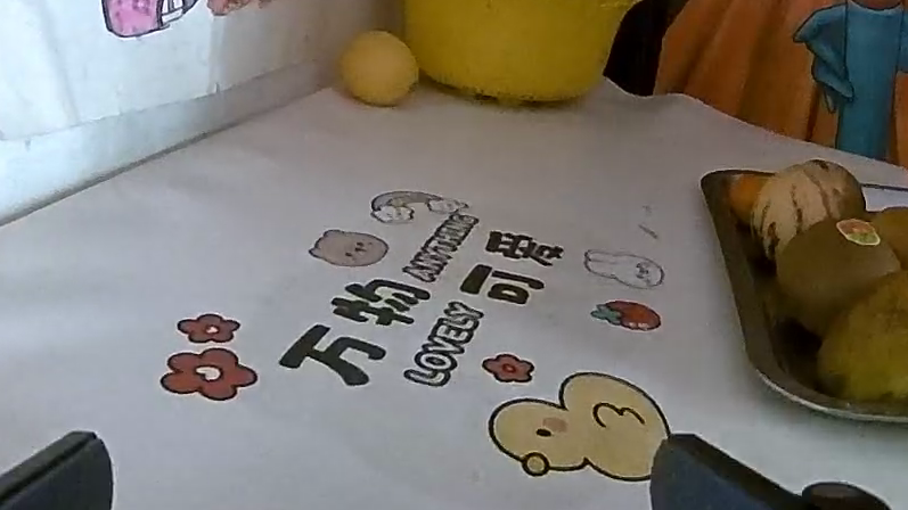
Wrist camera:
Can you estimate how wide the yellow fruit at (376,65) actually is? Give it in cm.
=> 6cm
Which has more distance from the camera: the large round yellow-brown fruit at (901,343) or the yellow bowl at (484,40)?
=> the yellow bowl
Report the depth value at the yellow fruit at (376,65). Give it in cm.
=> 61cm
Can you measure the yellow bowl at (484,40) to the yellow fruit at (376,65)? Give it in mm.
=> 88mm
